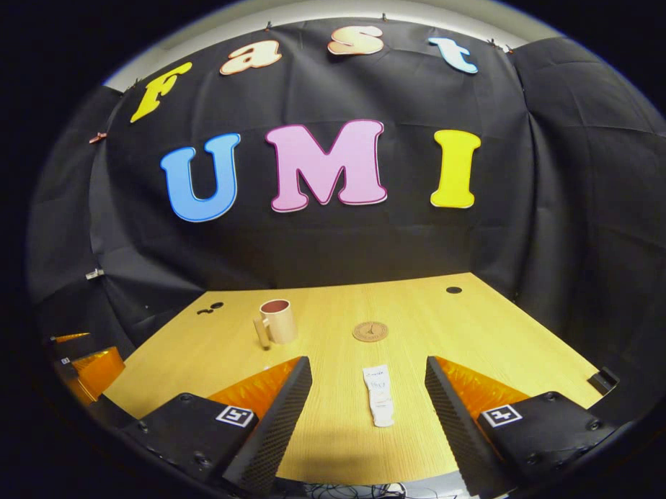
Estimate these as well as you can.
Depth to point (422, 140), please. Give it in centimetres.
62.2 centimetres from the camera.

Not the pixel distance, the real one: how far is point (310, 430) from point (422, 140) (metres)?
0.864 metres or so.

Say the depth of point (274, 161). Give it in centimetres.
That's 65.2 centimetres.

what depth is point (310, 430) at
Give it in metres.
I'd estimate 0.253 metres.

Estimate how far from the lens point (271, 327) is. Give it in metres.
That's 0.505 metres.

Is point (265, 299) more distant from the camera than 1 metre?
No.

